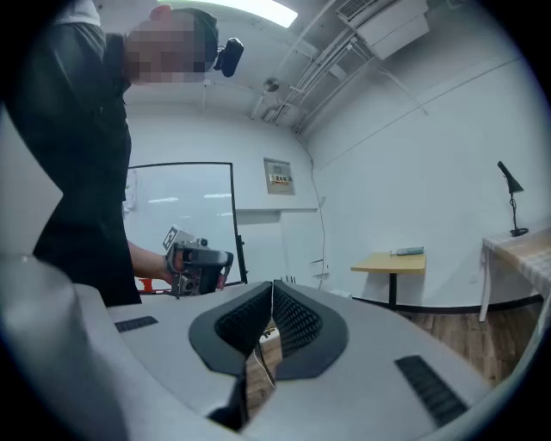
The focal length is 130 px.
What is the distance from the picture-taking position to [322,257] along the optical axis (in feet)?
6.169

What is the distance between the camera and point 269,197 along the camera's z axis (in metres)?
1.638

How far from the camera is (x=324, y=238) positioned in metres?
1.986

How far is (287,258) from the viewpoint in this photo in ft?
5.347

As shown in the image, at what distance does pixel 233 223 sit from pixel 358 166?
65.72 inches

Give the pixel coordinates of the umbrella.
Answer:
(408, 251)

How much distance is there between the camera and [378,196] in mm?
1296

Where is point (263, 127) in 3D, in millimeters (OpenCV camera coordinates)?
(-192, -1495, 1892)

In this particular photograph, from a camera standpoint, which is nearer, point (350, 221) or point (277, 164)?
point (350, 221)

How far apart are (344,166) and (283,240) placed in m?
1.360

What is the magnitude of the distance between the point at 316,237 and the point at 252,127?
6.496ft

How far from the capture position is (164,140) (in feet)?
3.800

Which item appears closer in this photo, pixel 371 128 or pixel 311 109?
pixel 371 128

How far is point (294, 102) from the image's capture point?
167.5cm

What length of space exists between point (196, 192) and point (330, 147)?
196.8 cm

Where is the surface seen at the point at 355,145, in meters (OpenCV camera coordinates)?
(1.087, -0.979, 1.461)

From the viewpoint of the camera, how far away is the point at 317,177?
6.885 feet

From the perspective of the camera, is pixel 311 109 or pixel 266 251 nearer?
pixel 266 251
